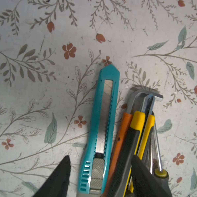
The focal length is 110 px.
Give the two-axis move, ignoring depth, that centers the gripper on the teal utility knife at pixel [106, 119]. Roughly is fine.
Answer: 1 cm to the right / 0 cm up
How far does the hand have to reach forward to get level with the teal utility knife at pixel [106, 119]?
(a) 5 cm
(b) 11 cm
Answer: a
